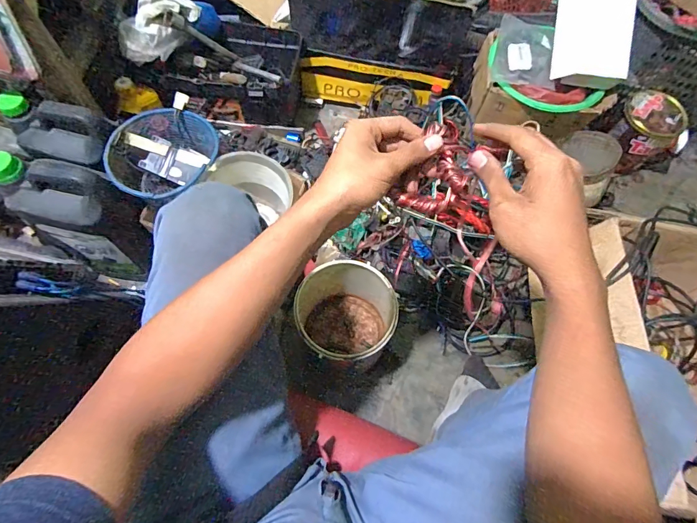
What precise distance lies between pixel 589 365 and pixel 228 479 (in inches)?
13.98

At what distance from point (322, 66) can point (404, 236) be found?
21.27 inches

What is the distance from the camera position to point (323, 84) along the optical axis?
1.082m

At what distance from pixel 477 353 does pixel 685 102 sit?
83.6 cm

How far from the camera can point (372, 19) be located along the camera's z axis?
939 millimetres

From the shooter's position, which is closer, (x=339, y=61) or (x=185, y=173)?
(x=185, y=173)

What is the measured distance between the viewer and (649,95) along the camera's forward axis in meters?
0.955

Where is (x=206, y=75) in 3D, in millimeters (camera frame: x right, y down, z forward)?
(-337, -440, 916)

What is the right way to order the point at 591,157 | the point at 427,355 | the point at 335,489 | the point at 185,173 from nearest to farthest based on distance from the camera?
1. the point at 335,489
2. the point at 185,173
3. the point at 427,355
4. the point at 591,157

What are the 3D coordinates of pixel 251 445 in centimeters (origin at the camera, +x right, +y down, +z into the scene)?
(-10.6, 20.2, 42.4)

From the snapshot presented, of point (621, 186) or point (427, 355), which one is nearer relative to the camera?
point (427, 355)

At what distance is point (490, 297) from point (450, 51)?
641 mm

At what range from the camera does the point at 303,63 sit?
1.037m

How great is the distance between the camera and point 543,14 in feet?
3.007

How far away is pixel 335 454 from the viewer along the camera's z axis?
22.56 inches

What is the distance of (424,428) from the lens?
760 millimetres

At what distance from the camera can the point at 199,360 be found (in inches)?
13.13

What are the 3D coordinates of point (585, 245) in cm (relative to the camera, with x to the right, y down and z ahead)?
(18.0, -1.2, 29.4)

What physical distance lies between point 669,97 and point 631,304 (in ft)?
2.114

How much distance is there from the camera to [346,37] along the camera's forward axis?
975 mm

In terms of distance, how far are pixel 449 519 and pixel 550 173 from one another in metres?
0.345

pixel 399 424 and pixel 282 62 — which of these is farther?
pixel 282 62

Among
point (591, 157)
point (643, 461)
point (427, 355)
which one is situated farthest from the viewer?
point (591, 157)
